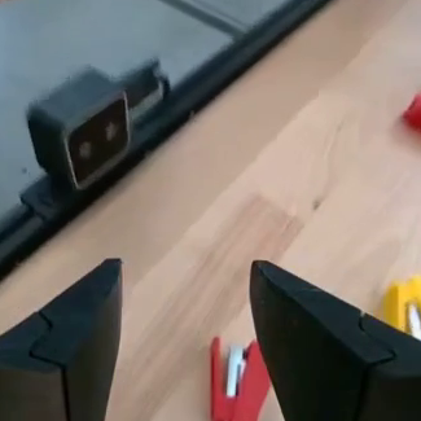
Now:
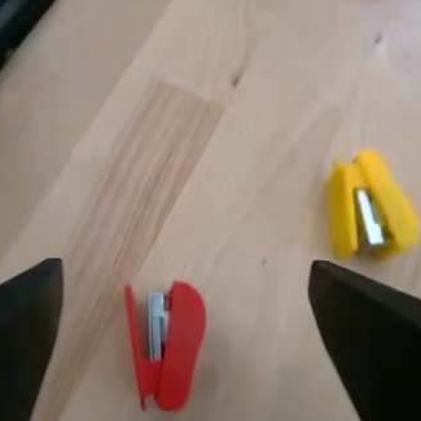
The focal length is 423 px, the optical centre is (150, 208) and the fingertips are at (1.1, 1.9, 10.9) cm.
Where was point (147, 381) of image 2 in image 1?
[220, 412]
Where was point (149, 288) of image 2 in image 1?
[231, 343]
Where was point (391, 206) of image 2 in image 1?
out of view
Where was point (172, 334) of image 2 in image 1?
[246, 379]
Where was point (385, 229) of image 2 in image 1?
out of view
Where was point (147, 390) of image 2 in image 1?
[219, 420]
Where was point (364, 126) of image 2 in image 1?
[419, 260]
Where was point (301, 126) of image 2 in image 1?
[365, 249]
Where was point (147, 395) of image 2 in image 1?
out of view
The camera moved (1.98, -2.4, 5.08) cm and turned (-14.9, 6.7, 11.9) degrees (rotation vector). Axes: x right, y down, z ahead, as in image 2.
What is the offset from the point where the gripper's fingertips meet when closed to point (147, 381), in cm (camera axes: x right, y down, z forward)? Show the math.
In image 1: (220, 412)
Lens distortion: small
Corrected for the turn = (220, 412) rotated by (14.9, -6.7, -11.9) degrees = (192, 276)
Shift in y = 276 - 381 = -105 px
Pixels from centre = 276 - 208 = 68 px
Depth = (focal length × move down - pixels from centre × move ahead) / shift = (423 × (-2.4) - 68 × 5.08) / (-105) = (-1015.2 - 345.44) / (-105) = -1360.64 / (-105) = 13.0 cm
Right of the camera = (x - centre x) × depth / focal length = (147 - 150) × 13.0 / 423 = -0.1 cm
Down from the camera = (y - centre y) × depth / focal length = (381 - 208) × 13.0 / 423 = 5.3 cm
Offset = (right, down, depth) - fingertips = (-0.1, 5.3, 13.0) - (1.1, 1.9, 10.9) = (-1.2, 3.4, 2.1) cm
Would closing now pinch that exact spot? no
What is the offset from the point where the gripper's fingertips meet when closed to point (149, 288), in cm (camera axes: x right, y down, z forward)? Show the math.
In image 1: (231, 343)
Lens distortion: small
Corrected for the turn = (231, 343) rotated by (14.9, -6.7, -11.9) degrees = (192, 215)
Shift in y = 215 - 288 = -73 px
Pixels from centre = 215 - 208 = 7 px
Depth = (focal length × move down - pixels from centre × move ahead) / shift = (423 × (-2.4) - 7 × 5.08) / (-73) = (-1015.2 - 35.56) / (-73) = -1050.76 / (-73) = 14.4 cm
Right of the camera = (x - centre x) × depth / focal length = (149 - 150) × 14.4 / 423 = 0.0 cm
Down from the camera = (y - centre y) × depth / focal length = (288 - 208) × 14.4 / 423 = 2.7 cm
Offset = (right, down, depth) - fingertips = (0.0, 2.7, 14.4) - (1.1, 1.9, 10.9) = (-1.1, 0.8, 3.5) cm
Would closing now pinch that exact spot? no
